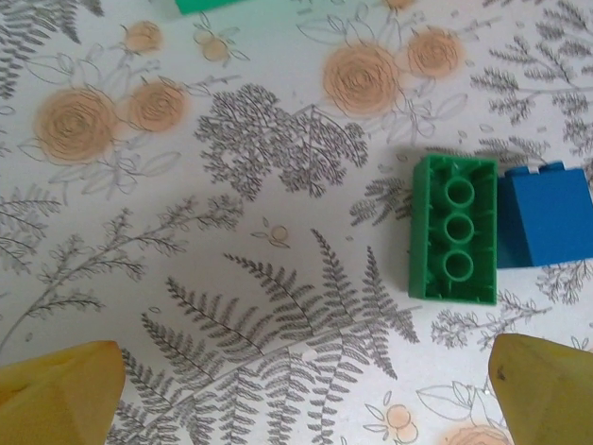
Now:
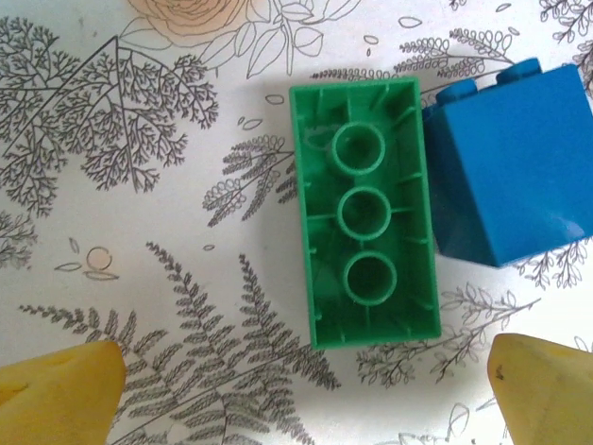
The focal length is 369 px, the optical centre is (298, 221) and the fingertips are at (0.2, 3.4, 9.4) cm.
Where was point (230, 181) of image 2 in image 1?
[369, 200]
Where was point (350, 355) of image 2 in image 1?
[428, 322]
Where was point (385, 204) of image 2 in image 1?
[471, 225]
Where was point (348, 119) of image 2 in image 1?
[452, 176]
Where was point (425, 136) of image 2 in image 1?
[497, 192]
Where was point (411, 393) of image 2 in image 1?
[463, 355]
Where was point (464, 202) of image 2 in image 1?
[516, 231]
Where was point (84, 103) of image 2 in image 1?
[287, 139]
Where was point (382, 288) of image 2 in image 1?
[463, 272]
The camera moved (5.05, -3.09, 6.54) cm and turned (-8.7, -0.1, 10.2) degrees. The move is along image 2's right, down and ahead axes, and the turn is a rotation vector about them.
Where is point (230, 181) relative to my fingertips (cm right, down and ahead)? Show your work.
Match in image 1: (369, 200)
Lens distortion: small
With the camera's turn undone = (369, 200) rotated by (8.7, 0.1, -10.2) degrees = (361, 130)
Parallax in x = 361 - 230 = 131 px
Pixels from centre = 361 - 298 = 63 px
Depth = (focal length * move right - pixels from centre * move ahead) / parallax = (369 * 5.05 - 63 * 6.54) / 131 = (1863.45 - 412.02) / 131 = 1451.43 / 131 = 11.1 cm
Right of the camera = (x - centre x) * depth / focal length = (230 - 298) * 11.1 / 369 = -2.0 cm
Down from the camera = (y - centre y) * depth / focal length = (181 - 221) * 11.1 / 369 = -1.2 cm
From the fingertips = (right, down, depth) - fingertips = (-2.0, -1.2, 11.1) - (0.2, 3.4, 9.4) = (-2.2, -4.6, 1.7) cm
Would the fingertips close on that exact spot? no
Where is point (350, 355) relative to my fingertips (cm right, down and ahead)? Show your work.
Match in image 1: (428, 322)
Lens distortion: small
With the camera's turn undone = (428, 322) rotated by (8.7, 0.1, -10.2) degrees = (436, 240)
Parallax in y = 240 - 355 = -115 px
Pixels from centre = 240 - 221 = 19 px
Depth = (focal length * move down - pixels from centre * move ahead) / parallax = (369 * (-3.09) - 19 * 6.54) / (-115) = (-1140.21 - 124.26) / (-115) = -1264.47 / (-115) = 11.0 cm
Right of the camera = (x - centre x) * depth / focal length = (350 - 298) * 11.0 / 369 = 1.6 cm
Down from the camera = (y - centre y) * depth / focal length = (355 - 221) * 11.0 / 369 = 4.0 cm
From the fingertips = (right, down, depth) - fingertips = (1.6, 4.0, 11.0) - (0.2, 3.4, 9.4) = (1.4, 0.6, 1.6) cm
Would the fingertips close on that exact spot? maybe
